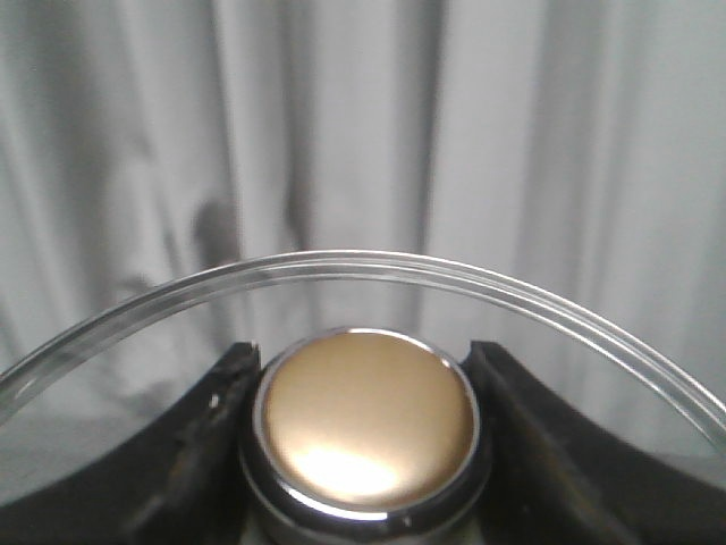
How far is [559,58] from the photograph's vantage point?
0.447 meters

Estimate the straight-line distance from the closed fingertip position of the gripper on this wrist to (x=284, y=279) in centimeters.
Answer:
11.6

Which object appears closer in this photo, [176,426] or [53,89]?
[176,426]

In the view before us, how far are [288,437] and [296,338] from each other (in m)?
0.125

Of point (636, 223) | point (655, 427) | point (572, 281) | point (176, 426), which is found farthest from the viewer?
point (572, 281)

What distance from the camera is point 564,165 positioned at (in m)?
0.488

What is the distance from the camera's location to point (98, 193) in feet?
1.700

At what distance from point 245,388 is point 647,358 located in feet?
0.526

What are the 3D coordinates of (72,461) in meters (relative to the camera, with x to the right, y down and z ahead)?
(-0.087, 0.063, 0.168)

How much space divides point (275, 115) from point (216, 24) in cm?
8.1

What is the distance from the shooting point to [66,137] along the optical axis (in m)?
0.486

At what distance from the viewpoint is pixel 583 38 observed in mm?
450

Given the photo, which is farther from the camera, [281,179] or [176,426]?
[281,179]

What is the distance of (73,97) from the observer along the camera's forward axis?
1.577 feet

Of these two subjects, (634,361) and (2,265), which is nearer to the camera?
(634,361)

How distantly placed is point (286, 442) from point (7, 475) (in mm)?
120

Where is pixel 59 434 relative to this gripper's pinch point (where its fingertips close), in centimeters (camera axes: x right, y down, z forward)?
(-9.3, 2.4, 5.8)

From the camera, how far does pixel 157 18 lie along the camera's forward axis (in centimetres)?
43.2

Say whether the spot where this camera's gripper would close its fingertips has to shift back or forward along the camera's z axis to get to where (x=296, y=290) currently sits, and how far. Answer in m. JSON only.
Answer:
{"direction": "forward", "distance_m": 0.110}

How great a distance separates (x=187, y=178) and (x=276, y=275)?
0.288m

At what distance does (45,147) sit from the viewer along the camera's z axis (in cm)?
47.5

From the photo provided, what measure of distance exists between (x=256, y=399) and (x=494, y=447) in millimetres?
43

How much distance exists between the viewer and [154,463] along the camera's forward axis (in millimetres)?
69

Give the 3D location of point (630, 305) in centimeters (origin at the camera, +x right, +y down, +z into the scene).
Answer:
(24.4, 5.2, 51.7)

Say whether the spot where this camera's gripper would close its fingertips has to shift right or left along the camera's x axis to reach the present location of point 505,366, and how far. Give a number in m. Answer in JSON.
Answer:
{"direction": "right", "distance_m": 0.025}

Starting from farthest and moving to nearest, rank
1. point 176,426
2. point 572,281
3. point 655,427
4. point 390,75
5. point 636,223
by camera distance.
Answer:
point 572,281 → point 636,223 → point 390,75 → point 655,427 → point 176,426

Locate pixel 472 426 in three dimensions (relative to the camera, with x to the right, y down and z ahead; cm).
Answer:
(1.9, 3.0, 9.7)
